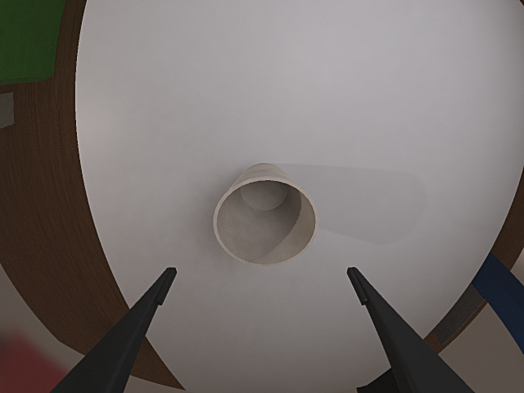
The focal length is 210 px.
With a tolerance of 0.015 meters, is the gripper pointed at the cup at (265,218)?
No
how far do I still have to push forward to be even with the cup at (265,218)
0.138 meters
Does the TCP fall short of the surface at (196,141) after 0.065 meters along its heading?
Yes
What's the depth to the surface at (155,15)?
0.167 meters
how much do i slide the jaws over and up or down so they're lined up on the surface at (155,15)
Left by 0.126 meters; up by 0.222 meters
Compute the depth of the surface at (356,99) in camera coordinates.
0.216 meters
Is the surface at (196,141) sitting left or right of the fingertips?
Left
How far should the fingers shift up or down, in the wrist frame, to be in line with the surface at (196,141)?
Up by 0.058 meters
